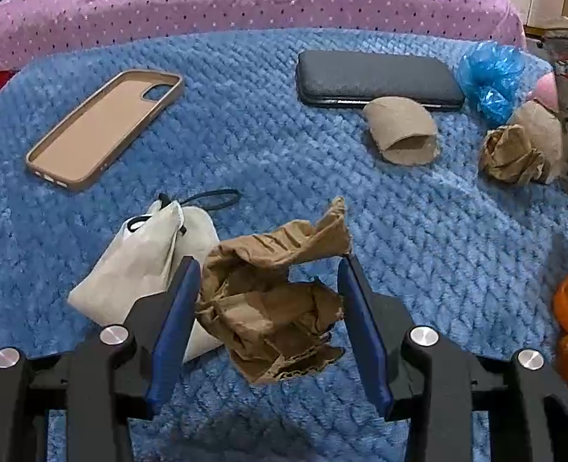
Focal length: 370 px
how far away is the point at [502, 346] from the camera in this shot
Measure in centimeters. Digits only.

16.0

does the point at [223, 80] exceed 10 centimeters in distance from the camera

yes

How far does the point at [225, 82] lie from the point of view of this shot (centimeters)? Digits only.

31.4

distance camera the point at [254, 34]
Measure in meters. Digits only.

0.374

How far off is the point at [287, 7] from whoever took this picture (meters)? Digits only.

0.797

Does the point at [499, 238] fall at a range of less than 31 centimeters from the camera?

yes

